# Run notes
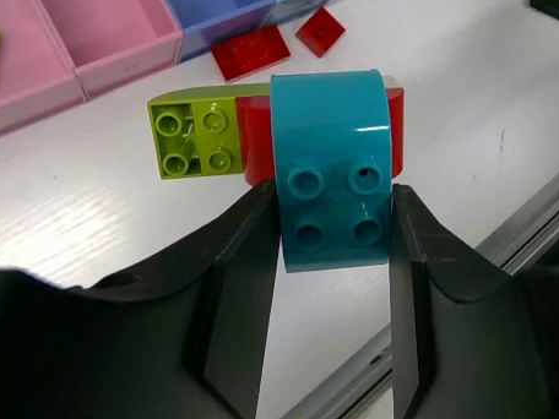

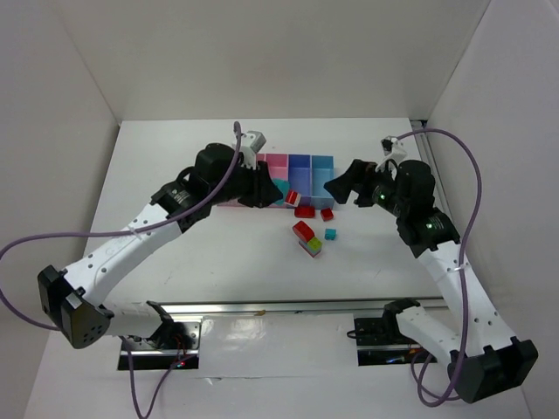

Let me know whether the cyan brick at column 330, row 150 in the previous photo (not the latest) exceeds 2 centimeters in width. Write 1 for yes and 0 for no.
1
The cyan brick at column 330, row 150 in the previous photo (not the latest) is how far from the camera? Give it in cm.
13.0 centimeters.
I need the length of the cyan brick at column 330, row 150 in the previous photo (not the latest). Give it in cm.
5.7 centimeters.
